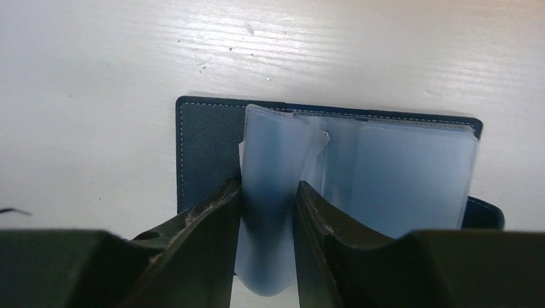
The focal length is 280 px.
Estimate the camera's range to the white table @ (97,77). Somewhere near 155 mm.
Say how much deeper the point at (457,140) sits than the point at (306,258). I'd say 42 mm.
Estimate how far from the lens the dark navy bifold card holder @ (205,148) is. 159 mm, roughly.
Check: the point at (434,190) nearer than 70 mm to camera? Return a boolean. False
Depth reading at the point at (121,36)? I'd estimate 150 mm.
